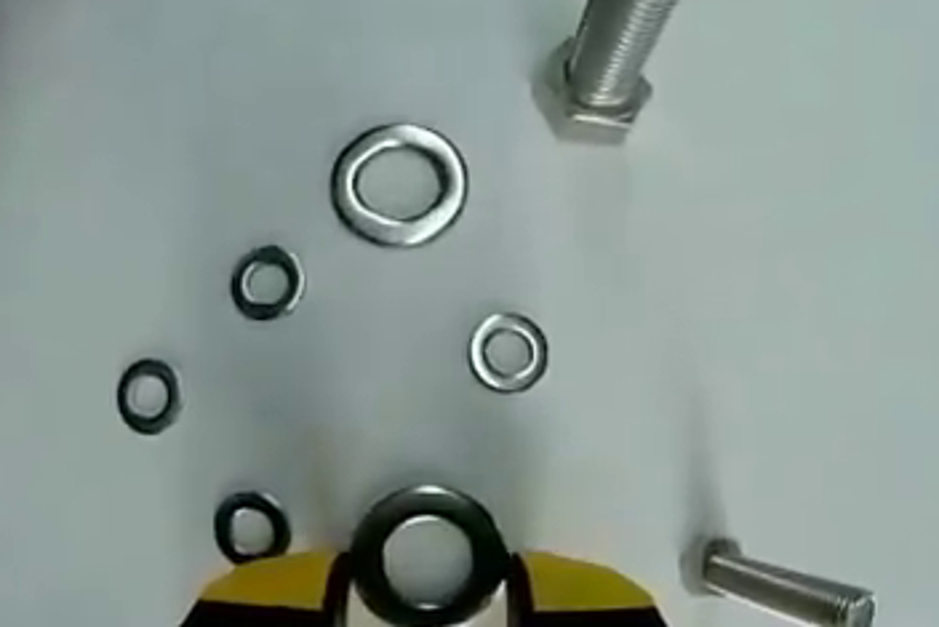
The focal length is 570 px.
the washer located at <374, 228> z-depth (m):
0.139
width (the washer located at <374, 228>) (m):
0.034
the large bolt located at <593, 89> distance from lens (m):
0.130
